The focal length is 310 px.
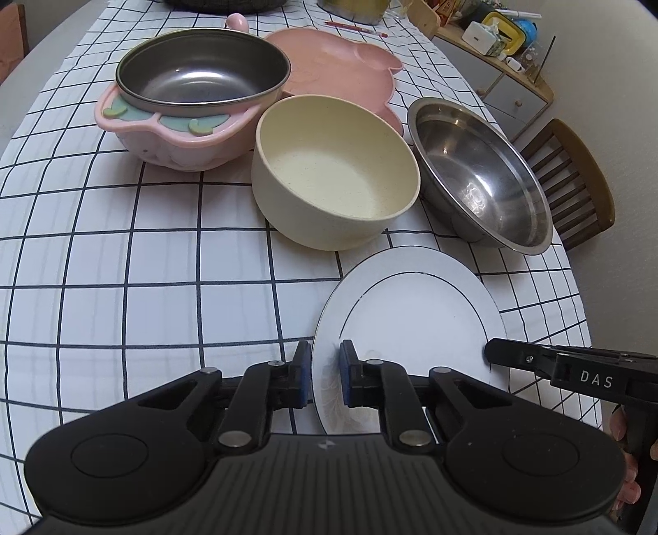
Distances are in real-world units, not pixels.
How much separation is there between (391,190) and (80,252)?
222 mm

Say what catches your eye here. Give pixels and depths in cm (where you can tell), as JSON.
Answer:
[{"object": "pink divided plate", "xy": [341, 69], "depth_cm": 32.0}, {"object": "pink holder", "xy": [199, 152], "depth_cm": 15.3}, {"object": "thin dark ring", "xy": [415, 312]}, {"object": "shelf", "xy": [515, 100], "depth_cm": 76.0}, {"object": "steel bowl", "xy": [480, 177], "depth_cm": 31.6}, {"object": "cream bowl", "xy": [333, 172], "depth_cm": 23.4}]

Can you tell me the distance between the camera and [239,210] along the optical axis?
0.20m

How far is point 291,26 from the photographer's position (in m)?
0.36

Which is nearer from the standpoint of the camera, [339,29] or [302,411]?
[302,411]

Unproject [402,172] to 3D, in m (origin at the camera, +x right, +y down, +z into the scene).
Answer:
(0.055, -0.073, 0.207)

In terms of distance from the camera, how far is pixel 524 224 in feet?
0.90

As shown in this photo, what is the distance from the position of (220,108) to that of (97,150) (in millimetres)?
132

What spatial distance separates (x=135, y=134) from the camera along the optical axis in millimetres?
137

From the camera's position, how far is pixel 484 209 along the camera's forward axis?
0.991 feet

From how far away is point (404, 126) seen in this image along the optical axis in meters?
0.31

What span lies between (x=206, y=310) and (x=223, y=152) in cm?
9.6

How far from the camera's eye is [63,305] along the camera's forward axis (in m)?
0.14

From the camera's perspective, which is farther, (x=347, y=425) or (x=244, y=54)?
(x=244, y=54)

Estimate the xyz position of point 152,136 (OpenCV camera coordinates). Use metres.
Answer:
(-0.095, -0.075, 0.137)

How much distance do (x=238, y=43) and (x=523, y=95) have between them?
999mm

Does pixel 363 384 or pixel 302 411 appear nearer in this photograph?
pixel 363 384

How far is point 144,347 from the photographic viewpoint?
0.491ft
